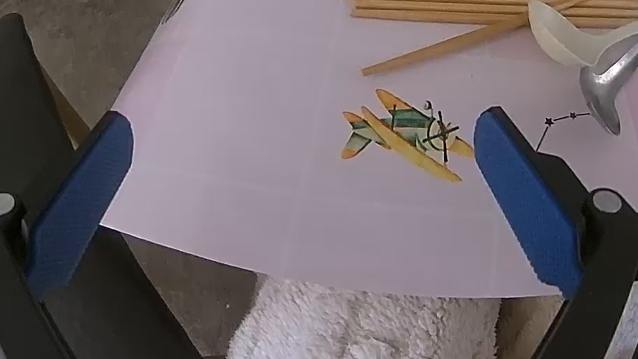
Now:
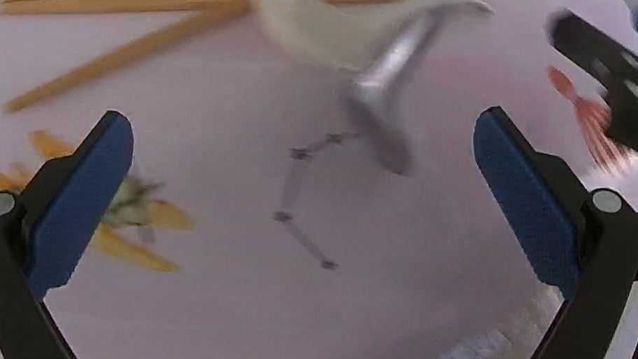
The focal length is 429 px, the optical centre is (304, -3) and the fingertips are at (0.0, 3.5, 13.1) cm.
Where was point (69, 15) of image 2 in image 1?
[401, 21]
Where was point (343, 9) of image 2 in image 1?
[584, 30]
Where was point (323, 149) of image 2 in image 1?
[564, 120]
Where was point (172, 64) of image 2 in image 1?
[470, 57]
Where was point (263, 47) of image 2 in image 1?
[530, 51]
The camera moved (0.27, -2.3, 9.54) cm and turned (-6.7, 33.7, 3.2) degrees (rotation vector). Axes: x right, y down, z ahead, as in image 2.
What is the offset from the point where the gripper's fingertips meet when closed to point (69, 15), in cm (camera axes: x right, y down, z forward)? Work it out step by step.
Same point in image 1: (401, 21)
Lens distortion: too large to triangulate
Depth by eye ≈ 16.3 cm
Right of the camera ≈ -10.0 cm
Down from the camera ≈ 0.8 cm
Offset = (right, down, depth) − fingertips = (-10.0, 0.8, 16.3) − (0.0, 3.5, 13.1) = (-10.0, -2.7, 3.2) cm
Would closing now pinch that exact spot? no
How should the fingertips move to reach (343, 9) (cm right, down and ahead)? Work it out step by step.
Same point in image 1: (584, 30)
Lens distortion: too large to triangulate
Depth by eye ≈ 22.0 cm
Right of the camera = (x − centre x) × depth ÷ focal length = (343 − 304) × 22.0 ÷ 429 = 2.0 cm
Down from the camera = (y − centre y) × depth ÷ focal length = (9 − (-3)) × 22.0 ÷ 429 = 0.6 cm
Offset = (right, down, depth) − fingertips = (2.0, 0.6, 22.0) − (0.0, 3.5, 13.1) = (2.0, -2.9, 8.9) cm
Would closing now pinch that exact spot? no
